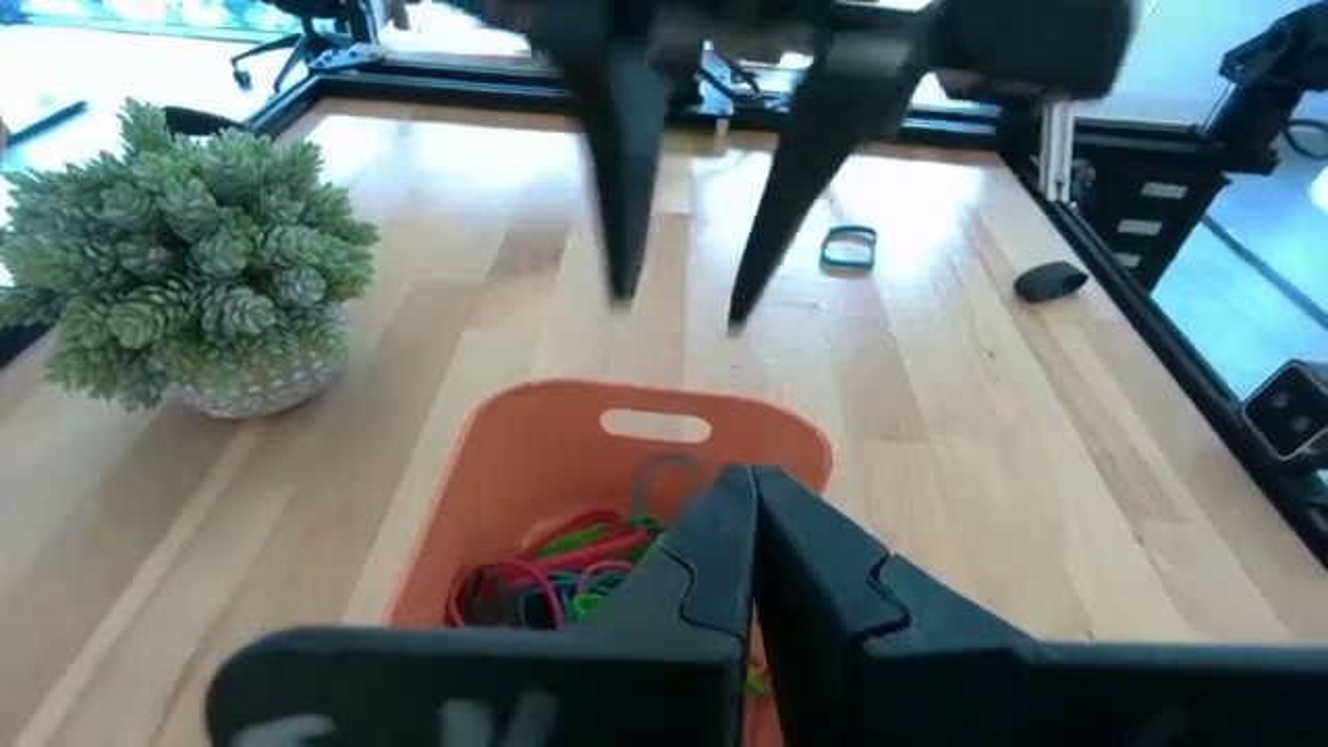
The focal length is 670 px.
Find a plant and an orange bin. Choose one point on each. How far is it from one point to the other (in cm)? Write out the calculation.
Plant: pixel (187, 250), depth ≈ 28.5 cm
Orange bin: pixel (542, 465), depth ≈ 29.6 cm
Gap in the image plane ≈ 17.7 cm
Depth gap = 29.6 - 28.5 = 1.1 cm
Total distance = √(gap in the image plane² + depth gap²) = √(17.7² + 1.1²) = 17.7 cm
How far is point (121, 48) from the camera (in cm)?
317.6
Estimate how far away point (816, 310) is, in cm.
47.1
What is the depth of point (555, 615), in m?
0.248
